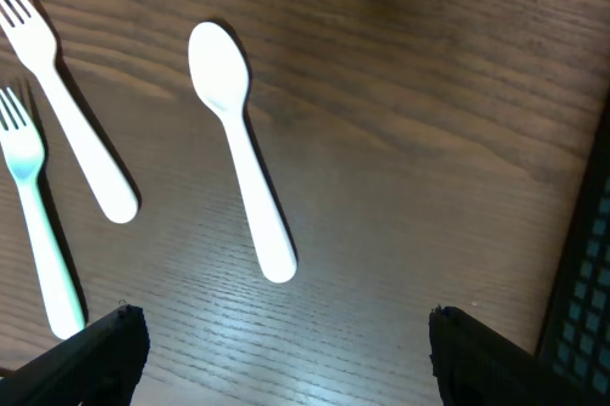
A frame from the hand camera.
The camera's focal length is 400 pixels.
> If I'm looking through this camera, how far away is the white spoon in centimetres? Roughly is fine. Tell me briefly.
Maybe 24 centimetres.
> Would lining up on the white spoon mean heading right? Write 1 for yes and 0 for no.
0
